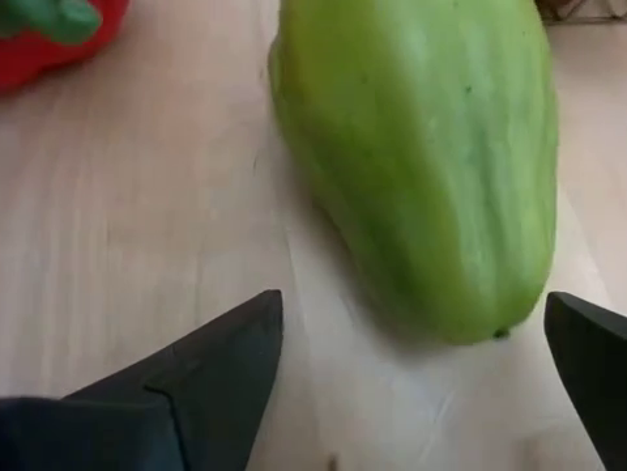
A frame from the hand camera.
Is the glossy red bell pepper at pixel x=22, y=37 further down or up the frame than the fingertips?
The glossy red bell pepper at pixel x=22, y=37 is further up in the frame.
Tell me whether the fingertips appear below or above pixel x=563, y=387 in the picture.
In the picture, the fingertips are above pixel x=563, y=387.
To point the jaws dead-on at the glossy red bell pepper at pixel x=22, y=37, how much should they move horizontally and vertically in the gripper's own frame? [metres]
Shift 0.104 metres left and 0.066 metres up.
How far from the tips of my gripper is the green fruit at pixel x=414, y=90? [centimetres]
It measures 5.4 centimetres.
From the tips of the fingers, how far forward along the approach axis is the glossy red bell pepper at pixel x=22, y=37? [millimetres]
Approx. 25 millimetres.
